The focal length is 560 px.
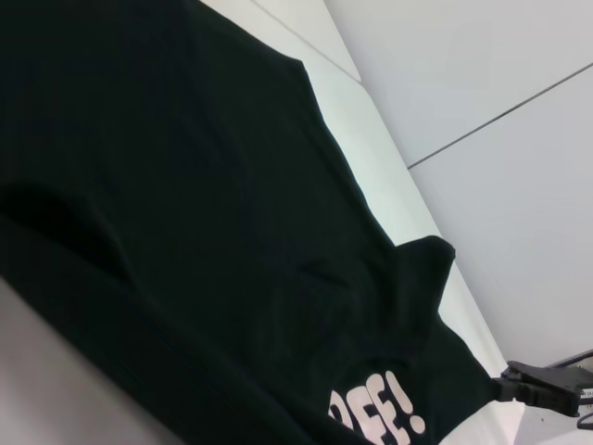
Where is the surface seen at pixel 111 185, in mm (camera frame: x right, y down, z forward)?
(-90, -20, 286)

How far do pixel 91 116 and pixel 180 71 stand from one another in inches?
4.39

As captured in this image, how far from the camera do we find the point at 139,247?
0.282 m

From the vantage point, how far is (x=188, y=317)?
0.287 metres

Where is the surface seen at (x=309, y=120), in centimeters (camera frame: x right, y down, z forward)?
(1.9, -10.2, 55.0)

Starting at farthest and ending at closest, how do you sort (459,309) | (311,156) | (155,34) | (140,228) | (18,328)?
(459,309), (311,156), (155,34), (140,228), (18,328)

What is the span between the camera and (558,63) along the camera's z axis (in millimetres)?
836

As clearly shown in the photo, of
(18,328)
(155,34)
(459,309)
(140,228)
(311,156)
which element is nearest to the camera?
(18,328)

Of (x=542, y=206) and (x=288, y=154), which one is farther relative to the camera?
(x=542, y=206)

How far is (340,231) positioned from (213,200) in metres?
0.161

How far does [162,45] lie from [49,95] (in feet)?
0.436

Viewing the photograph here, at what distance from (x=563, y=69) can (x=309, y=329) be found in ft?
2.193

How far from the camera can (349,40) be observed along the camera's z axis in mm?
981

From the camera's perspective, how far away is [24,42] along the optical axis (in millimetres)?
283

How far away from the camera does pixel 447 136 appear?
2.986ft

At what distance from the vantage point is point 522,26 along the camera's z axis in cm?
85.6

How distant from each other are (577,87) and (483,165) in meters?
0.168

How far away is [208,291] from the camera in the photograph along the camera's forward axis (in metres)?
0.310

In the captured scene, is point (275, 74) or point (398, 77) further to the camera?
point (398, 77)

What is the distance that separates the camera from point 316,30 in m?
0.842

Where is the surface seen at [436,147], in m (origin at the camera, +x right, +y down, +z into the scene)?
(0.237, -0.125, 0.918)

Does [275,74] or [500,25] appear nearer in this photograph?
[275,74]

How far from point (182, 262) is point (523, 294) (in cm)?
69.7
